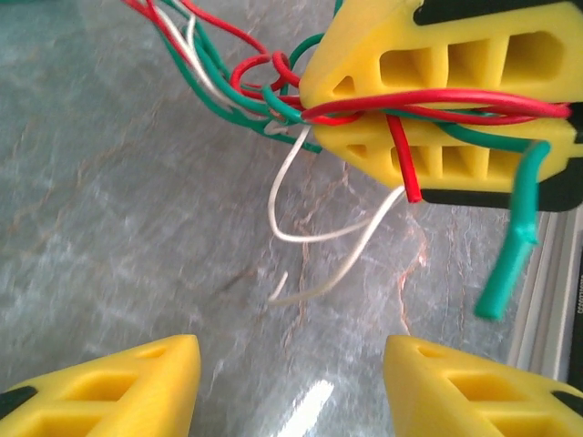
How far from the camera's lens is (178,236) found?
149 millimetres

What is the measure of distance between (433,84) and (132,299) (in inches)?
4.68

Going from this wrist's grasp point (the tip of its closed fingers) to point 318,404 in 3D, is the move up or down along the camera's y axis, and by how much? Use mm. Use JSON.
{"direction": "down", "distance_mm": 41}

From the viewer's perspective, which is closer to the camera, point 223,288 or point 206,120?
point 223,288

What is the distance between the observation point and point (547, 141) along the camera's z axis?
7.5cm

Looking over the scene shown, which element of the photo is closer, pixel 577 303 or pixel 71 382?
pixel 71 382

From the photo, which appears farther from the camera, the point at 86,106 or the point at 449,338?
the point at 449,338

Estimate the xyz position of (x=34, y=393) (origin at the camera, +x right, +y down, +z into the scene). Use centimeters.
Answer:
(-4.5, 3.1, 6.4)

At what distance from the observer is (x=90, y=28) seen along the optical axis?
0.17 meters

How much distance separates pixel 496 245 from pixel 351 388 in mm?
167

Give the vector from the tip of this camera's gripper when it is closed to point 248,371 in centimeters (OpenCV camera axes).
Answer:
(-1.6, 2.5, 4.5)

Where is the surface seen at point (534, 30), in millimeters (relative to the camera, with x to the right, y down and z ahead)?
(44, -34, 64)

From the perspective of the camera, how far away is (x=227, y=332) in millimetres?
141

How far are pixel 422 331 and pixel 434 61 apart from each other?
0.500 feet

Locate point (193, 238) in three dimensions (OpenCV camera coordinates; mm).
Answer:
(-40, 8, 152)

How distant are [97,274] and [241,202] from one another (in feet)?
0.23

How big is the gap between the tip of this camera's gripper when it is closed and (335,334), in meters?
0.07

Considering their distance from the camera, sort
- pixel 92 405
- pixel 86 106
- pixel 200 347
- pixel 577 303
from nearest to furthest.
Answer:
pixel 92 405 → pixel 200 347 → pixel 86 106 → pixel 577 303

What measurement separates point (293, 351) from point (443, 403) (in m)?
0.10

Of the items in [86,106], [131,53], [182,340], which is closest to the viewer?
[182,340]

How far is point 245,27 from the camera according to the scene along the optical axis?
22.9 cm

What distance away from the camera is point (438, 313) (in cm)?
19.9

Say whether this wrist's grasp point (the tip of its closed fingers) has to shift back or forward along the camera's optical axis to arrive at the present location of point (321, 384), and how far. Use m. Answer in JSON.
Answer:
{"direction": "forward", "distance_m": 0.057}

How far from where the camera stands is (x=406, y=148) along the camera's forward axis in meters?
0.09

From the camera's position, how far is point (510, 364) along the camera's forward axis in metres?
0.21

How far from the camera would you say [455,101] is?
0.242 ft

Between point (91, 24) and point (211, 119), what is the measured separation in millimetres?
74
